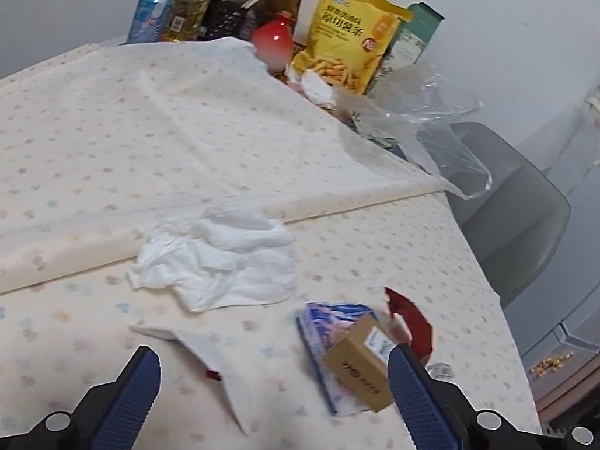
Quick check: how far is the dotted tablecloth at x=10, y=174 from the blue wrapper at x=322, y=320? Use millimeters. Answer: 253
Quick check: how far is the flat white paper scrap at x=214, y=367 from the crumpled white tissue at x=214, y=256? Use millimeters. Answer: 62
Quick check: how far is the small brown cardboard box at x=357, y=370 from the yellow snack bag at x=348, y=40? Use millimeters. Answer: 743
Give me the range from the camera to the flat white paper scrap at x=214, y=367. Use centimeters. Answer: 18.6
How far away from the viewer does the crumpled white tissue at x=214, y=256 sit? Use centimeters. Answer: 20.0
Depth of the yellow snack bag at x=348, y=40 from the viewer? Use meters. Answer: 0.678
